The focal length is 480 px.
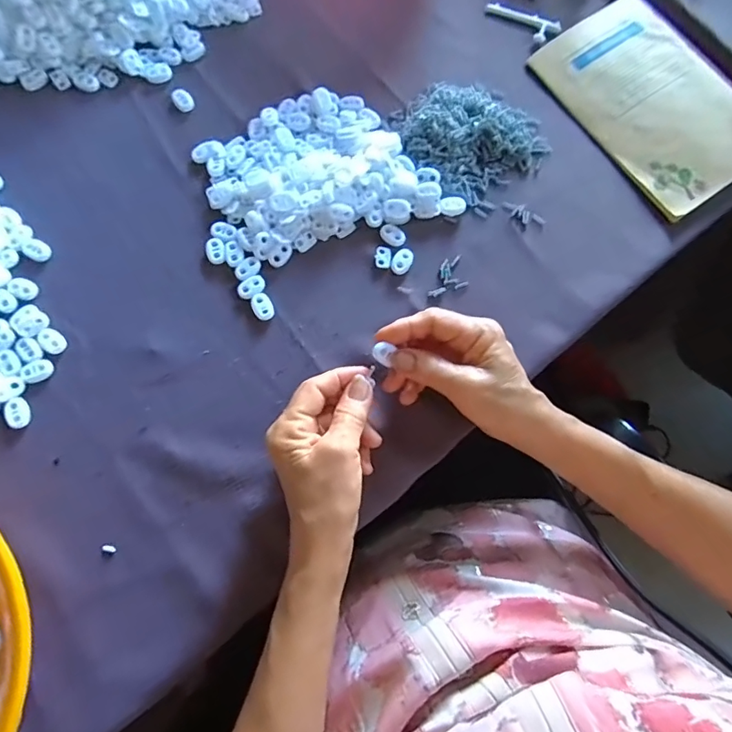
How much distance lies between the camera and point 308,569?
0.282 meters

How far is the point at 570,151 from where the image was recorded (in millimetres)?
428

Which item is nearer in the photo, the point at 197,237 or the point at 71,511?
the point at 71,511

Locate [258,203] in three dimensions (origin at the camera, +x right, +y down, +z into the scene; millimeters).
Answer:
(-89, -135, 393)

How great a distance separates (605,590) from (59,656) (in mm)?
377

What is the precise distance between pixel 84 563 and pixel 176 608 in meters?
0.073

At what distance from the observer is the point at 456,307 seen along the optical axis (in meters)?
0.389

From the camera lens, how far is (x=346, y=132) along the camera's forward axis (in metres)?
0.413

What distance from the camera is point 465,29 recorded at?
0.462m

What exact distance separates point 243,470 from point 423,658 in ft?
0.569

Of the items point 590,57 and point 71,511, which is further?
point 590,57

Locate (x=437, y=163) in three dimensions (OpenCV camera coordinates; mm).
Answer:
(63, -176, 406)

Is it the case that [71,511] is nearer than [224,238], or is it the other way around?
[71,511]

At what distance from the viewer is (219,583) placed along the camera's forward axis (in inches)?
13.08

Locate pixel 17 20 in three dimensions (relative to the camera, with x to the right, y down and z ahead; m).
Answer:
(-0.308, -0.305, 0.421)

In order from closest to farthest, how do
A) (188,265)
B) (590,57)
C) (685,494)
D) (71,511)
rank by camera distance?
(685,494) → (71,511) → (188,265) → (590,57)

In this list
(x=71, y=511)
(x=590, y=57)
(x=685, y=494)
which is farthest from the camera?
(x=590, y=57)

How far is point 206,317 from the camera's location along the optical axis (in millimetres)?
382

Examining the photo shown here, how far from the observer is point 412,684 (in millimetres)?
258

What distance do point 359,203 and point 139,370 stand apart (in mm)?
221

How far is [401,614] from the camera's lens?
31.5 cm

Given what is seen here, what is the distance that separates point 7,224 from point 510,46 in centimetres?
48.4

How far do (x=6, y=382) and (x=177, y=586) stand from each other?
0.653ft
